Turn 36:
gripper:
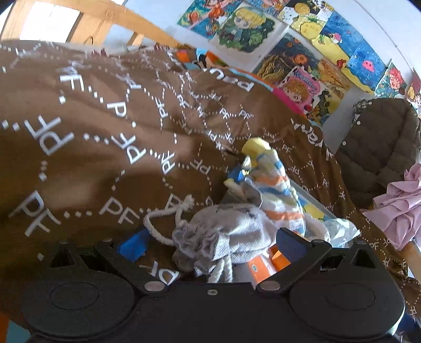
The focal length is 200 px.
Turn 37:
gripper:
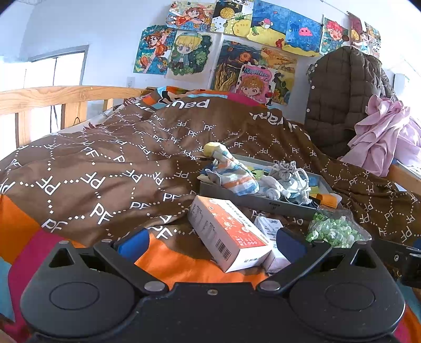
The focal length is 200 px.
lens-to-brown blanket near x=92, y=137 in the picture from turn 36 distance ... 13.2 centimetres
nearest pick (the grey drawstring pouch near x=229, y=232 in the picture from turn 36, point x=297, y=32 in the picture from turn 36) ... The grey drawstring pouch near x=229, y=232 in the picture from turn 36
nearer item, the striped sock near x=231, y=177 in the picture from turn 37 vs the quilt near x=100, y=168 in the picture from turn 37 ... The quilt
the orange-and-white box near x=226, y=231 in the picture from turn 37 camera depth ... 25.4 centimetres
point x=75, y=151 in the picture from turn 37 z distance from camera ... 28.2 centimetres
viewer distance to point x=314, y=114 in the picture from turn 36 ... 101.7 centimetres
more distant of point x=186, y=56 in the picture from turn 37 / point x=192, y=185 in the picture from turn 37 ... Point x=186, y=56 in the picture from turn 37
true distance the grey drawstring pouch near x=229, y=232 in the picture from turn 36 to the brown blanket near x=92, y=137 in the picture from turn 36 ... 13.1 centimetres
